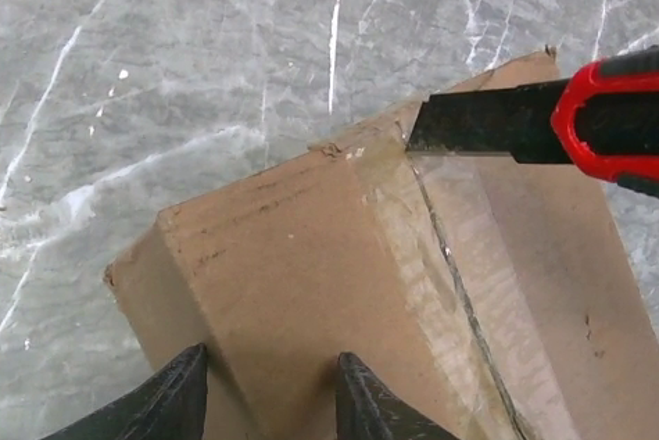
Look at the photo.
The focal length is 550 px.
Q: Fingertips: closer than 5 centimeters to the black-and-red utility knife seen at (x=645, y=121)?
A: no
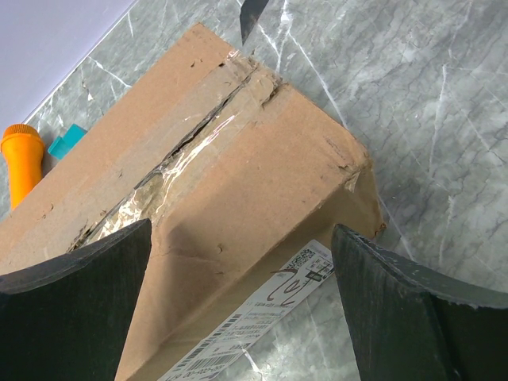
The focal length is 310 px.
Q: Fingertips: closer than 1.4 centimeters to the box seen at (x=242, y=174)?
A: no
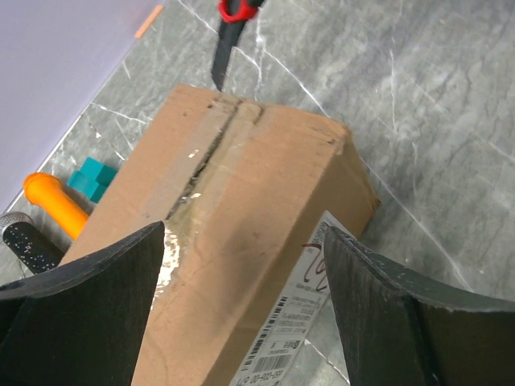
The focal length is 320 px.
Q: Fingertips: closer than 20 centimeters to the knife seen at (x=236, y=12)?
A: yes
